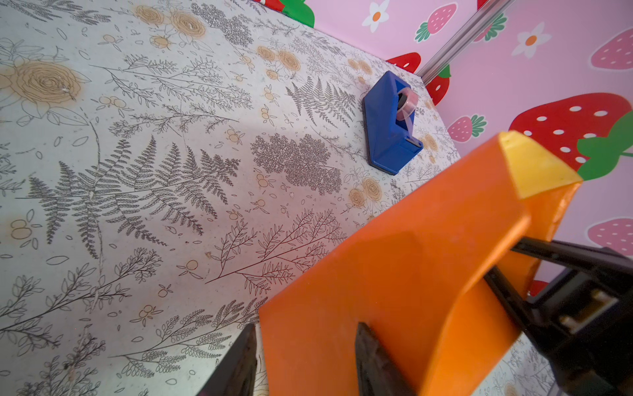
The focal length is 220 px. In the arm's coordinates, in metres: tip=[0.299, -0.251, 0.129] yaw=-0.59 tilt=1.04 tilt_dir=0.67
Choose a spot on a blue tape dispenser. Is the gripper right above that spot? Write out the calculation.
Blue tape dispenser: at (390, 102)
Where the gripper would land: (237, 336)
Offset right in the picture: about 0.184 m
Offset up in the picture: about 0.310 m
Picture right, in the arm's axes = (cos(yaw), sin(yaw)) = (cos(-0.59), sin(-0.59)) = (0.831, -0.556)
Picture up, in the arm's axes = (-sin(yaw), cos(yaw)) = (0.556, 0.831)
Move = offset right * picture right + offset up * picture up = 0.184 * (0.831, -0.556) + 0.310 * (0.556, 0.831) = (0.325, 0.155) m
Goal = tip + move = (0.299, -0.251) + (0.325, 0.155) = (0.624, -0.096) m
Distance to move = sqrt(0.325^2 + 0.155^2) = 0.360 m
Lined up (within 0.02 m)? 0.360 >= 0.02, so no
